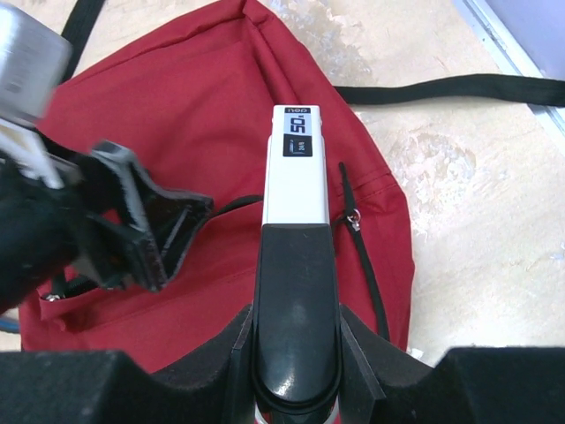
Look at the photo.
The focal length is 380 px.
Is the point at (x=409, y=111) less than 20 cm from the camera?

No.

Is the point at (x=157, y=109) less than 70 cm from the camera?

Yes.

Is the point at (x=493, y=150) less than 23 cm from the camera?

No.

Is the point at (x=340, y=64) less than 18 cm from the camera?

No.

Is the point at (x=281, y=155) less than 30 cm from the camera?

Yes.

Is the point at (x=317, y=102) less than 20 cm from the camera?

No.

